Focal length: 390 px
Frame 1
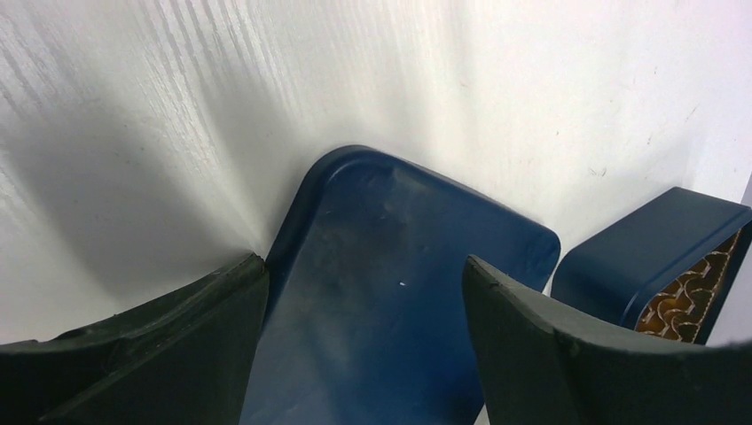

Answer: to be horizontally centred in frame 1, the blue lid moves left.
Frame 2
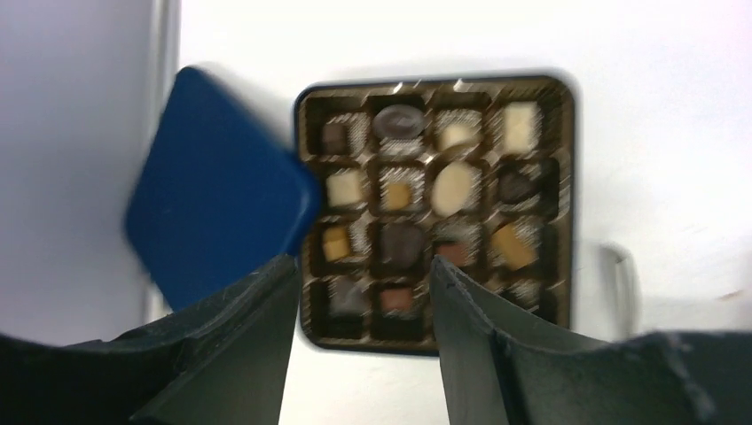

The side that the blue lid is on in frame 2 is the left.
